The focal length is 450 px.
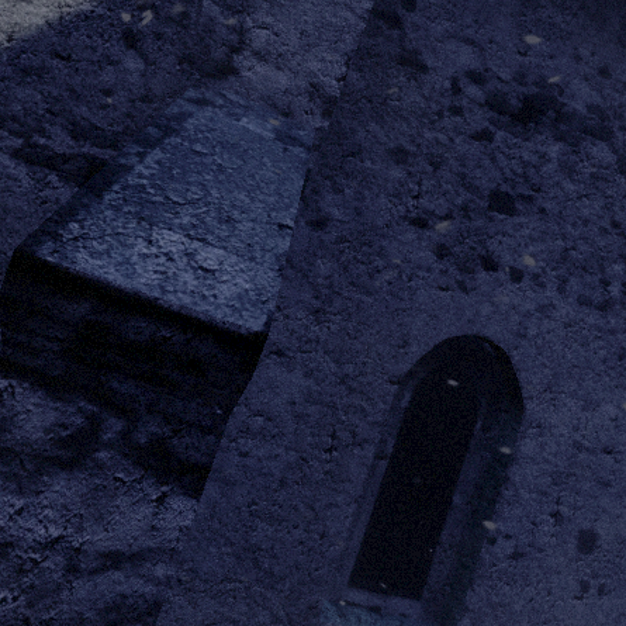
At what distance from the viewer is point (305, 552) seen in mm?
3117

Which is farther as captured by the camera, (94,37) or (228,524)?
(228,524)

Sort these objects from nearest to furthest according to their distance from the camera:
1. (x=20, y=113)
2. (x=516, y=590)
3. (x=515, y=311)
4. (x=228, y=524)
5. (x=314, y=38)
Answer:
(x=20, y=113) < (x=314, y=38) < (x=228, y=524) < (x=515, y=311) < (x=516, y=590)

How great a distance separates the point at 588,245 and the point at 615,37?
5.20 feet

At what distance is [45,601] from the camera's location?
135cm

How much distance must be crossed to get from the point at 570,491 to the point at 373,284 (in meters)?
2.15

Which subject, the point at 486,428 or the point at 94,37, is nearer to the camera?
the point at 94,37

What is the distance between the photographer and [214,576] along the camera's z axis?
3029 mm

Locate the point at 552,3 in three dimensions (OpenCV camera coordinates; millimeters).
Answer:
(1742, -2255, 3010)

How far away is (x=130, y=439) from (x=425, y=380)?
96.0 inches

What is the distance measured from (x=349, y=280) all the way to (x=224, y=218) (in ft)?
4.99

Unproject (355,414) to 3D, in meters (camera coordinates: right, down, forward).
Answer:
(0.28, 0.66, 3.08)

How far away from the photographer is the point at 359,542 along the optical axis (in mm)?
3395

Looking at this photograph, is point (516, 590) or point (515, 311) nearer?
point (515, 311)

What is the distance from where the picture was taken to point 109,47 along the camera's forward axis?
225 centimetres

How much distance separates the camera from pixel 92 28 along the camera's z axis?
2229 millimetres

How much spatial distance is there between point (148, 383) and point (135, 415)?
0.10 m

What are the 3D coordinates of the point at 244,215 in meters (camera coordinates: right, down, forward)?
(-0.25, -0.36, 1.62)

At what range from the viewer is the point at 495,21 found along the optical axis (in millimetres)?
2953

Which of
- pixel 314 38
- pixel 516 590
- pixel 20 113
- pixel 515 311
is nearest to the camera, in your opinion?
pixel 20 113

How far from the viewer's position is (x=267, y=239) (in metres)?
1.57

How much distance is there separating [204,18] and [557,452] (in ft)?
12.1

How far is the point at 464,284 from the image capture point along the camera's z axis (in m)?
3.12
